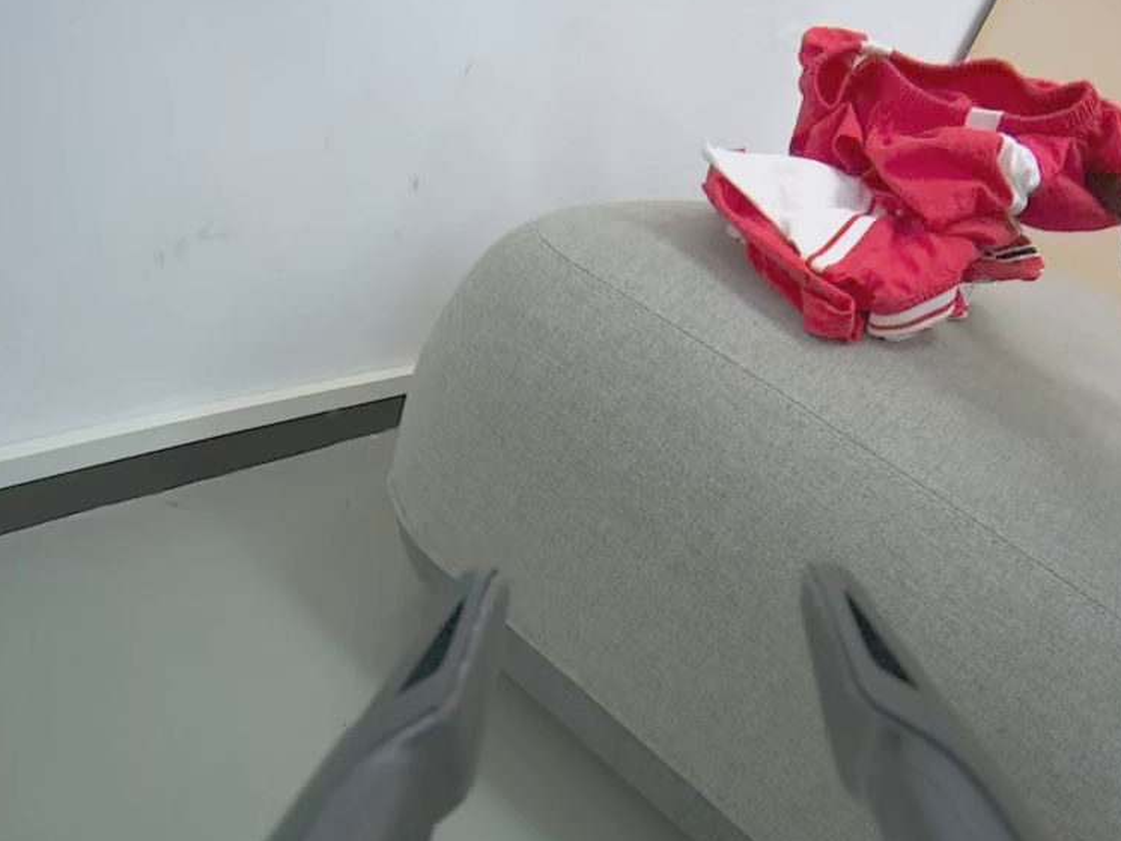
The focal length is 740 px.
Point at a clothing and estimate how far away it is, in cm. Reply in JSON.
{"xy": [906, 197], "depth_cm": 41.0}
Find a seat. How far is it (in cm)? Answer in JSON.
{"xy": [874, 528], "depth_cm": 34.7}
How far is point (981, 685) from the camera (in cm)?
33.1
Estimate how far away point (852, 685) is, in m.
0.084
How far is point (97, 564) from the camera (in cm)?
52.7
